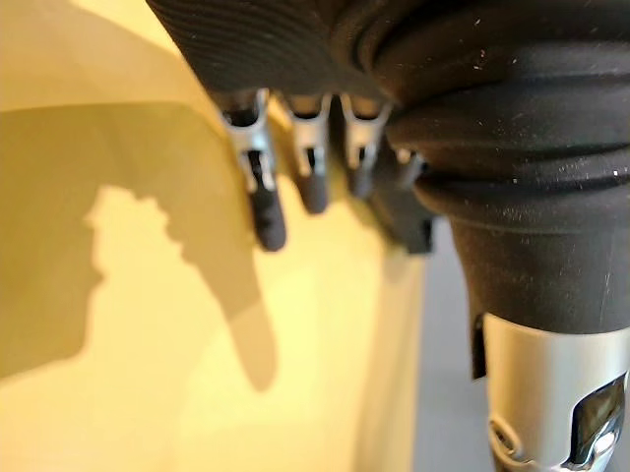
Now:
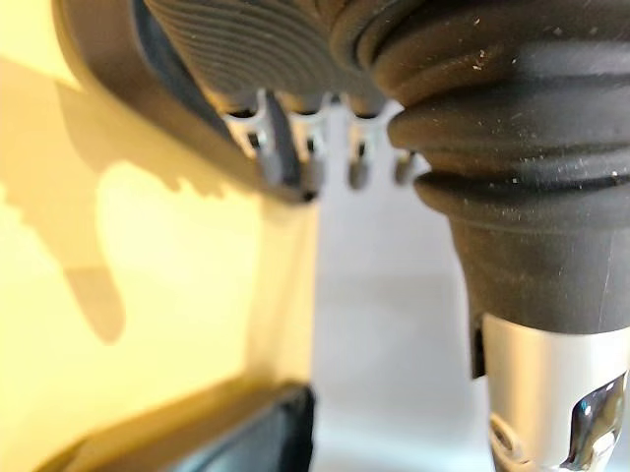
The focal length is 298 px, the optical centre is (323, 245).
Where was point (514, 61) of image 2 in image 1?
on the gripper
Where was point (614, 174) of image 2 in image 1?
on the gripper
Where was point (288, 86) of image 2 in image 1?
on the gripper
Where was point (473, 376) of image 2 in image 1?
on the gripper
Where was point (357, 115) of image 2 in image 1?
on the gripper
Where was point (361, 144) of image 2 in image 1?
on the gripper
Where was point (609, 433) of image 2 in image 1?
on the gripper
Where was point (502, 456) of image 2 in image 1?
on the gripper
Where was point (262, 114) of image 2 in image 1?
on the gripper
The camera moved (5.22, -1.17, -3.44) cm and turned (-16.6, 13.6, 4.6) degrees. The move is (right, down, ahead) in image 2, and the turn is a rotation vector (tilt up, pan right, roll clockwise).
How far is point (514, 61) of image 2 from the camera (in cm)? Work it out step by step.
Match in image 1: it moves with the camera, so can't triangulate
Depth ≈ 4.3 cm
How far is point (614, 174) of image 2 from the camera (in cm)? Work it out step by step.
Match in image 1: it moves with the camera, so can't triangulate
Depth ≈ 4.4 cm
